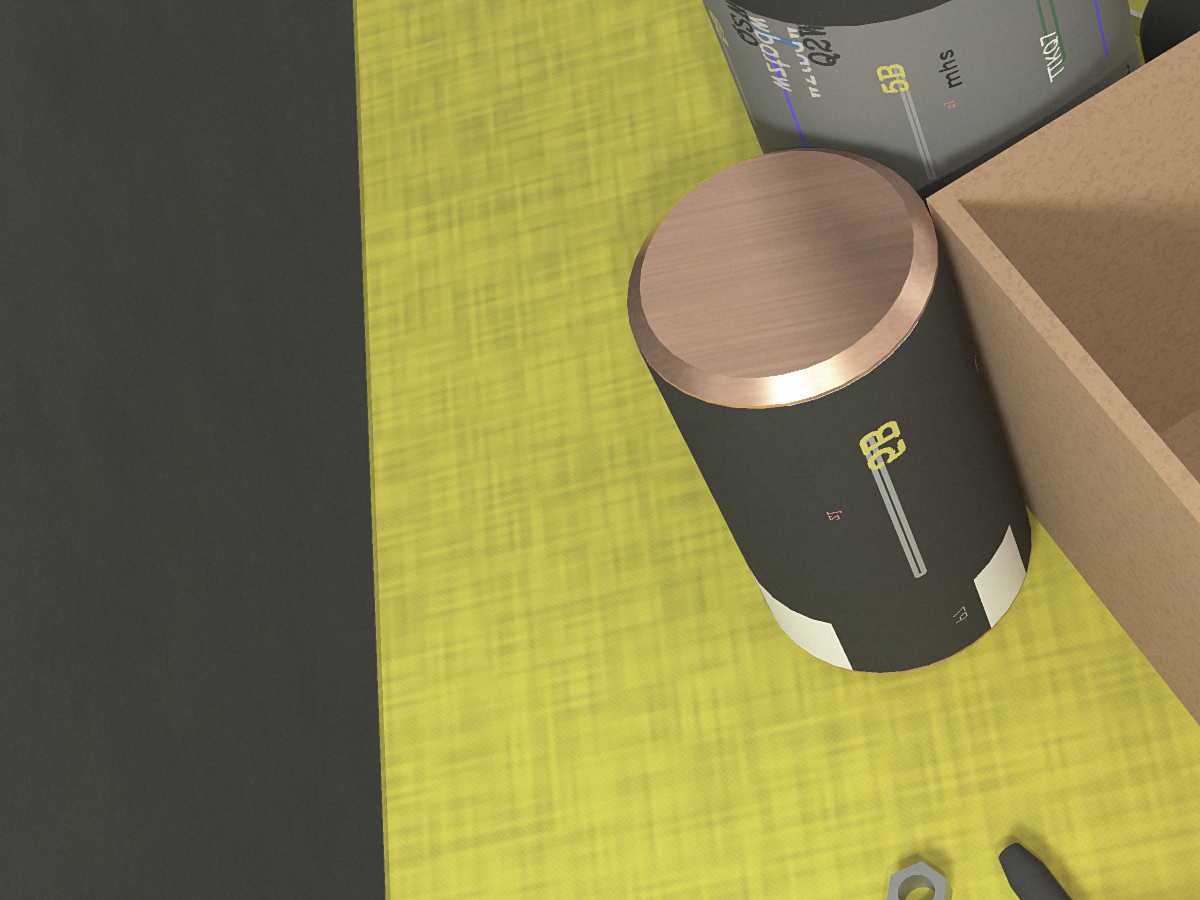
Measured from the camera, the can at (x=835, y=405) is 518 millimetres away.
Measured from the camera, pixel (x=384, y=120) is 764 millimetres away.
Measured from the camera, pixel (x=1110, y=239) is 559 millimetres away.
Measured from the camera, pixel (x=1186, y=683) is 565 millimetres away.
Measured from the camera, pixel (x=761, y=117) is 565 millimetres away.
Measured from the camera, pixel (x=736, y=677) is 623 millimetres away.
